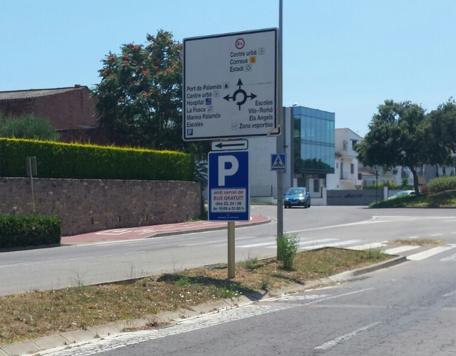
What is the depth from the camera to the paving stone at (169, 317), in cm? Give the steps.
Opposite edges: (156, 317), (179, 316)
Actual size parallel to the image plane ≈ 33.9 cm
Size in pixels = √((179 - 156)² + (317 - 316)²) = 23 px
Focal length ≈ 650 px
Distance = focal length · actual size / size in pixels = 650 · 33.9 / 23 = 958.0 cm
